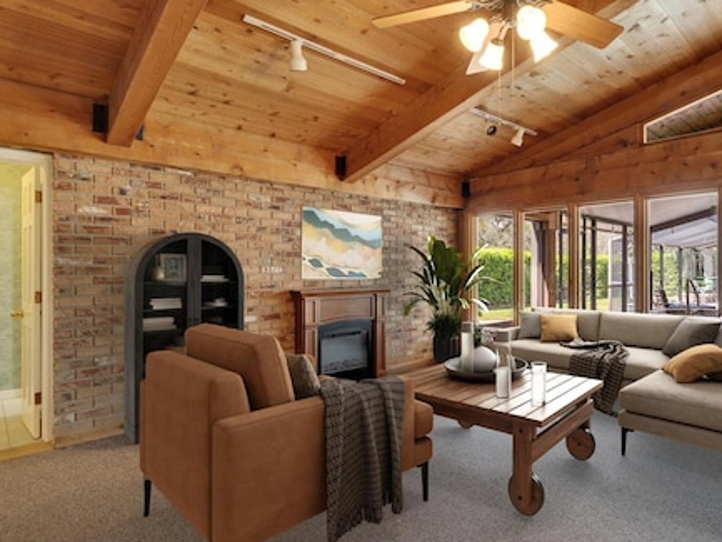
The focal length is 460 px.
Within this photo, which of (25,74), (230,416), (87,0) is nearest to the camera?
(230,416)

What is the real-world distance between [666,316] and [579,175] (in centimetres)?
192

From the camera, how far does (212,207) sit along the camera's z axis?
15.0 feet

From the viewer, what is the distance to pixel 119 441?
387cm

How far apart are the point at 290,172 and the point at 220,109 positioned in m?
0.92

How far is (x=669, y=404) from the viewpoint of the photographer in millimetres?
2832

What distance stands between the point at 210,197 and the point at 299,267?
1123 millimetres

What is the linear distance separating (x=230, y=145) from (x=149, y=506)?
3.09 metres

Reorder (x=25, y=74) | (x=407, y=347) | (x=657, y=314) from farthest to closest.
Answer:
1. (x=407, y=347)
2. (x=657, y=314)
3. (x=25, y=74)

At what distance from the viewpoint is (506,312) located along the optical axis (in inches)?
250

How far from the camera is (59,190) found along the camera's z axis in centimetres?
389

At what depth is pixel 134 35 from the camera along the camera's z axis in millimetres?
3279

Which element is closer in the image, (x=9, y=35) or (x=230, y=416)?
(x=230, y=416)

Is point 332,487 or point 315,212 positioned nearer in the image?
point 332,487

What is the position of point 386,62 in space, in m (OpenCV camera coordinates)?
(0.24, -1.71, 3.88)

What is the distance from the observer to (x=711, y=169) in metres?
4.19

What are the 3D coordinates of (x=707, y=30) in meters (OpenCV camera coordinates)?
(3.16, -2.19, 3.88)

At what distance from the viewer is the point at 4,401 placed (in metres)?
4.84

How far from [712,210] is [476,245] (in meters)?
3.04

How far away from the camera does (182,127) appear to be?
4336 millimetres

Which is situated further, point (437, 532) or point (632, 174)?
point (632, 174)

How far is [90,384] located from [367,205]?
331cm

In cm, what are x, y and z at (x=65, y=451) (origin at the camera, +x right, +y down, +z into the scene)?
(-213, 133, 371)
